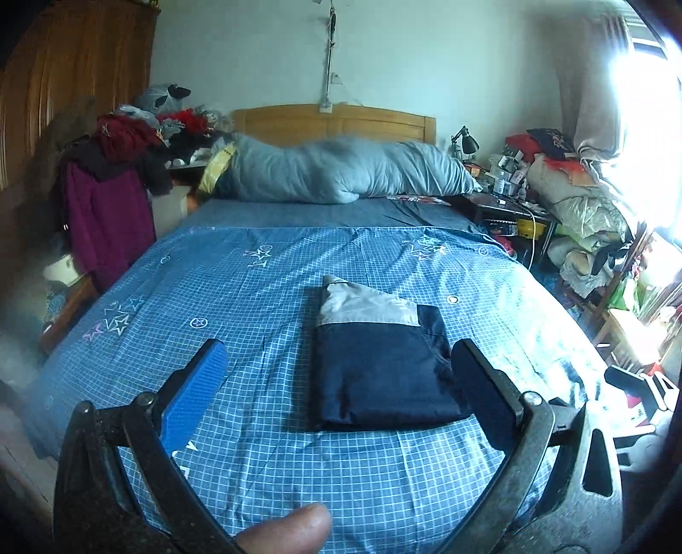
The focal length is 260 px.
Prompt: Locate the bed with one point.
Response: <264, 426>

